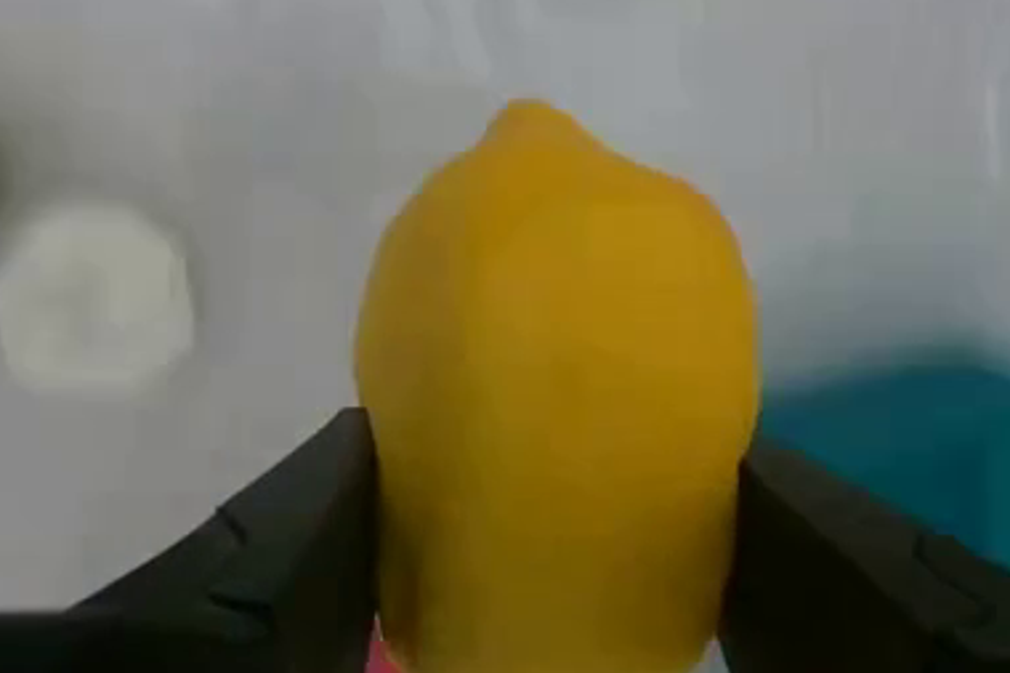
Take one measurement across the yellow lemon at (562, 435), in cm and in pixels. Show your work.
Real size ≈ 4.0 cm
Edges: (372, 434), (750, 436)
Apparent size = √((750 − 372)² + (436 − 434)²) = 378 px
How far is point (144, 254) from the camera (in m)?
0.236
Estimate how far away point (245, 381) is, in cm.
28.3
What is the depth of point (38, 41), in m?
0.245
